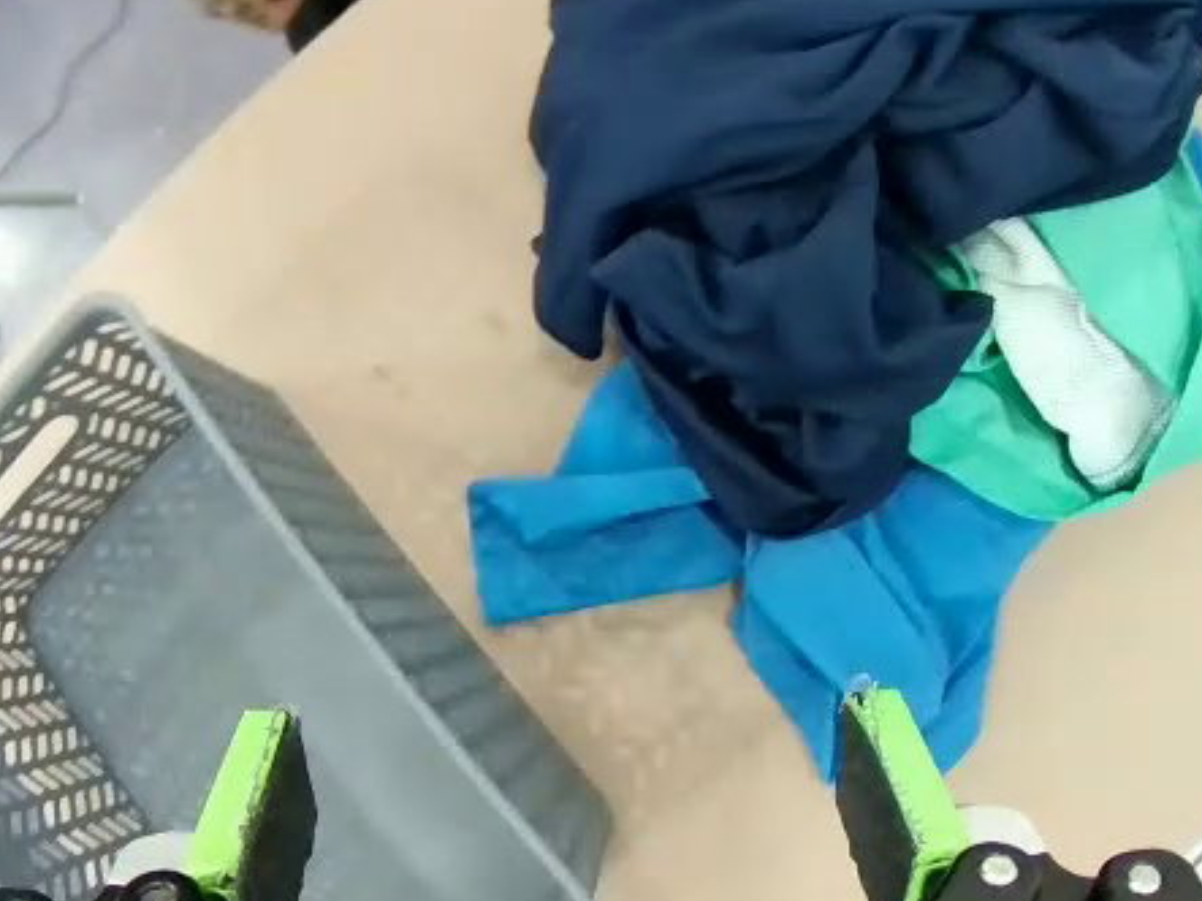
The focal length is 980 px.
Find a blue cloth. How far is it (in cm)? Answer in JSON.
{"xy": [885, 598], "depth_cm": 35.9}
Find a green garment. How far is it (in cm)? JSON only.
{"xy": [1138, 253], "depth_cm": 30.1}
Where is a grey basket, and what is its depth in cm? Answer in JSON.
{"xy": [71, 617], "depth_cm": 45.3}
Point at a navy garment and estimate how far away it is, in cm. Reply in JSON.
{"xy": [842, 55], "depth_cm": 27.2}
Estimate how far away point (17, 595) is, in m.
0.442
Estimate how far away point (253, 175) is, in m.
0.466
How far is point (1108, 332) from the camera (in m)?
0.313
